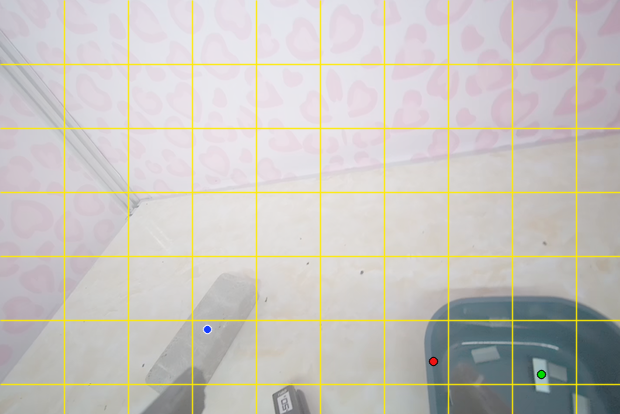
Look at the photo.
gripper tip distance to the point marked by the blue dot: 34.3 centimetres
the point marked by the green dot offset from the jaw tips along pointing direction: 12.5 centimetres
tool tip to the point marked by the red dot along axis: 12.0 centimetres
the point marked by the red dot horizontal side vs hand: right
